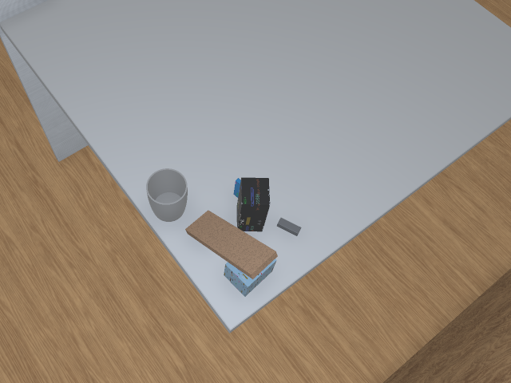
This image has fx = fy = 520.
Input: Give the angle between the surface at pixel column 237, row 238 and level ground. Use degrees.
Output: 30
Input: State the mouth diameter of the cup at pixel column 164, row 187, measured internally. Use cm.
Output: 8.2
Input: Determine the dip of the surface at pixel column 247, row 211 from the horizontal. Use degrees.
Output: 90
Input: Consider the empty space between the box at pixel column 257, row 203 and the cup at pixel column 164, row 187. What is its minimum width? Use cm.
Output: 11.2
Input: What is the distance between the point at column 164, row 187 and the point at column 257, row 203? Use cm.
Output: 24.5
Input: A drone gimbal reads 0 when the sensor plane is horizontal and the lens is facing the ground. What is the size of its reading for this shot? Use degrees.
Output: 28
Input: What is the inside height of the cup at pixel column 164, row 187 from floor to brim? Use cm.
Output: 9.5
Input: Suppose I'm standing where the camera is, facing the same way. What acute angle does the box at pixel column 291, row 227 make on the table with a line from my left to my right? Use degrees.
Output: 26
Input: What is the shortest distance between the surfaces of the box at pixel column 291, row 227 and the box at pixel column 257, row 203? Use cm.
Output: 3.3
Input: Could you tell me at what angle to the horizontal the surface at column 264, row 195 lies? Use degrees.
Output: 0
